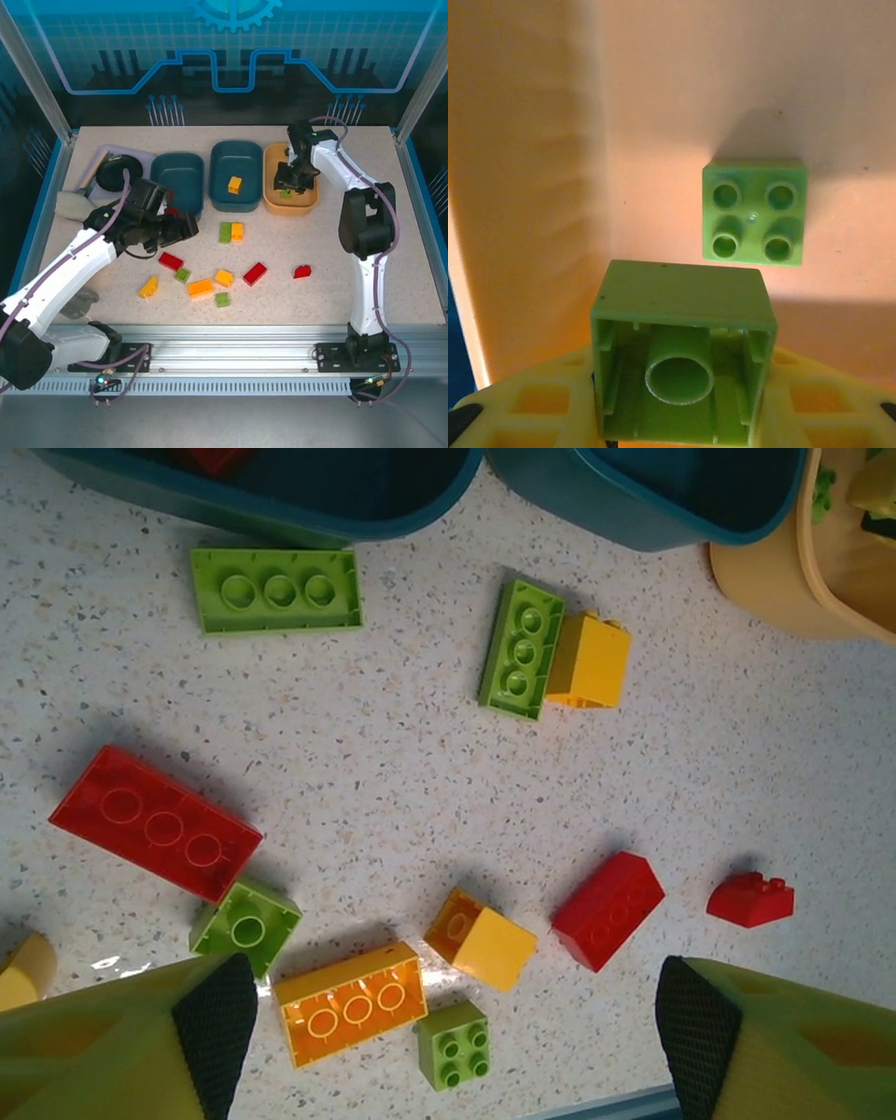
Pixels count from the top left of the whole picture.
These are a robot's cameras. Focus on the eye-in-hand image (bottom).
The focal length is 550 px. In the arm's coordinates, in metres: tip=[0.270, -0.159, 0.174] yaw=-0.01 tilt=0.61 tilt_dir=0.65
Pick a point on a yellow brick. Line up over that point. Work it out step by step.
Yellow brick: at (24, 969)
Going straight down, the gripper lands at: (275, 824)
Offset right in the picture ≈ -0.087 m
Offset up in the picture ≈ -0.038 m
Picture right, in the arm's axes = (cos(yaw), sin(yaw)) = (cos(-0.01), sin(-0.01)) = (1.000, -0.010)
Picture up, in the arm's axes = (-sin(yaw), cos(yaw)) = (0.010, 1.000)
Move = offset right × picture right + offset up × picture up = -0.087 × (1.000, -0.010) + (-0.038) × (0.010, 1.000) = (-0.087, -0.037) m
Goal = tip + move = (0.270, -0.159) + (-0.087, -0.037) = (0.183, -0.196) m
Length of the move = √((-0.087)² + (-0.037)²) = 0.095 m
Lined up already (within 0.02 m)? 0.095 ≥ 0.02, so no
